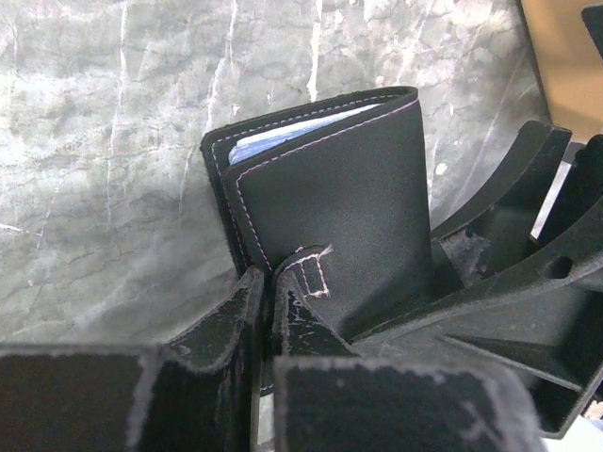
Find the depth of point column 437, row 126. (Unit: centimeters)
19.9 centimeters
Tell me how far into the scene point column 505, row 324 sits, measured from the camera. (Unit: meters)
0.147 meters
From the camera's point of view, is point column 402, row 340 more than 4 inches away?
yep
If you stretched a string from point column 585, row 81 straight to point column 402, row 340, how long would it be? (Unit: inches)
6.5 inches
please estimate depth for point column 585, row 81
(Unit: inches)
8.1 inches
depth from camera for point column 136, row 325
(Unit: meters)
0.144 meters
